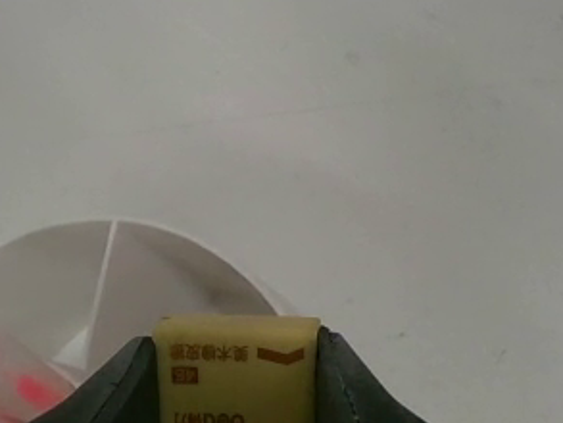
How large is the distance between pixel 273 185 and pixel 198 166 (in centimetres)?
3.6

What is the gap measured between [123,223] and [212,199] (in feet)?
0.36

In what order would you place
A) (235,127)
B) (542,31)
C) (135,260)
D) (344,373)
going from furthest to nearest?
(235,127), (542,31), (135,260), (344,373)

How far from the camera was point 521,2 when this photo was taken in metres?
0.30

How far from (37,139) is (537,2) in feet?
0.73

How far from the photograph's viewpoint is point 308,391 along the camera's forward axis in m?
0.14

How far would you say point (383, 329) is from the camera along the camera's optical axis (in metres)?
0.27

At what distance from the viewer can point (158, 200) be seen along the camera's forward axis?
32.1 centimetres

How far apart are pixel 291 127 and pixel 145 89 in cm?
7.5

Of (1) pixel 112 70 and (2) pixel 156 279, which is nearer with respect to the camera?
(2) pixel 156 279

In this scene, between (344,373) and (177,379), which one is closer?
(344,373)

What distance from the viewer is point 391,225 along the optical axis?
0.28 meters

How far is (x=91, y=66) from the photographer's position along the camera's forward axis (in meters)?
0.36

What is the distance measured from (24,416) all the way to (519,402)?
0.16 m

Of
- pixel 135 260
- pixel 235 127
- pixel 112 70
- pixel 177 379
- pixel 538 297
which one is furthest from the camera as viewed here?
pixel 112 70

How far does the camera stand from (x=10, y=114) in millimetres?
364

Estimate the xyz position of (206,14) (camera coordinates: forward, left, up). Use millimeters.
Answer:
(347, 34, 89)

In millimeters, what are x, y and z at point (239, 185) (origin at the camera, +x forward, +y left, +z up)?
(311, 17, 10)

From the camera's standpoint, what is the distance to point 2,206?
34.6 centimetres

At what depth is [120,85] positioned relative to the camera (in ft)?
1.15

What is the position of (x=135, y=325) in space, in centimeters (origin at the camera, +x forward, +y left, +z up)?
(21.2, 4.1, -3.2)

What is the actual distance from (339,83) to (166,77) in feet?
0.27

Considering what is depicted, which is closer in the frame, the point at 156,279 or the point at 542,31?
the point at 156,279
